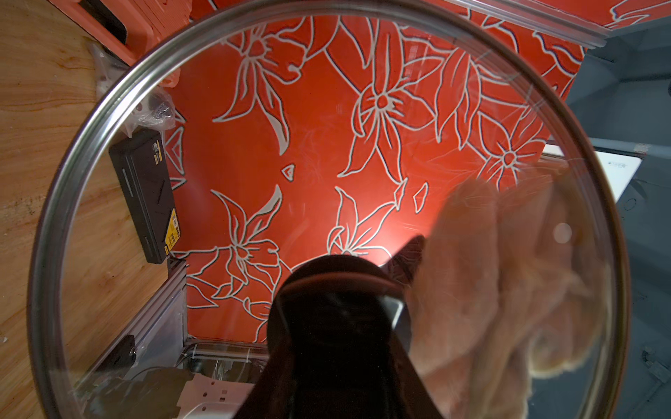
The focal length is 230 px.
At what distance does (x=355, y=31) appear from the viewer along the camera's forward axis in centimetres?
51.8

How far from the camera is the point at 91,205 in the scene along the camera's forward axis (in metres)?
0.338

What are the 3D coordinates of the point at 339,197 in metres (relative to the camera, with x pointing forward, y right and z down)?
(0.637, -0.001, -0.013)

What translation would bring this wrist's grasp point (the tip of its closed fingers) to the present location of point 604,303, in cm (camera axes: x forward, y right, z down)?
(2.8, 13.9, -0.1)

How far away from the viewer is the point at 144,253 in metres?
0.472

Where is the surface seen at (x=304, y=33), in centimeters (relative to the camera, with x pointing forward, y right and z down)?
(51.4, -7.6, -34.7)

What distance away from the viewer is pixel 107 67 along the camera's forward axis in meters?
0.319

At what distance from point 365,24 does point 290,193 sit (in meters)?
0.407

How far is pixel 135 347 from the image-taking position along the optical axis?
47.3 cm

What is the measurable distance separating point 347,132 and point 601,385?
541 mm

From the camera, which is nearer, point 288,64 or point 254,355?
point 288,64

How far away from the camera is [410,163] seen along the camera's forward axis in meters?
0.621

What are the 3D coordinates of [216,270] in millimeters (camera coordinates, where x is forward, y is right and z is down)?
(682, -359, 184)

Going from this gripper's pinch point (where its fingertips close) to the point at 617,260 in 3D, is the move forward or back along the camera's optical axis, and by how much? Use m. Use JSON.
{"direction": "forward", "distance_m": 0.023}

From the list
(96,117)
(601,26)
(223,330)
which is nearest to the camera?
(96,117)

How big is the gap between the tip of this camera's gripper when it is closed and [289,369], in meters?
0.024

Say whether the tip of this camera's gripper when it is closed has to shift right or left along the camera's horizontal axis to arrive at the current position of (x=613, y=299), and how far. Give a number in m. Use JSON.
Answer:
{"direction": "right", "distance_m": 0.141}

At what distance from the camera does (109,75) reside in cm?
32.4

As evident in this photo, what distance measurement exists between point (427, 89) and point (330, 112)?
24.0cm

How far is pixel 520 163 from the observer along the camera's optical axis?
64.9 centimetres

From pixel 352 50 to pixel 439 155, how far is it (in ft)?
1.068

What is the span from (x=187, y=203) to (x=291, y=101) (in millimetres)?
368

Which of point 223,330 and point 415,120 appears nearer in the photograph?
point 415,120

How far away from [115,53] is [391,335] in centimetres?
45.9

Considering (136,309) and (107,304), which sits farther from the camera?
(136,309)

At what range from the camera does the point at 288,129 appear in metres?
0.574

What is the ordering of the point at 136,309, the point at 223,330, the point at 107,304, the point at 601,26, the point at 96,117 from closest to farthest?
the point at 96,117, the point at 107,304, the point at 136,309, the point at 601,26, the point at 223,330
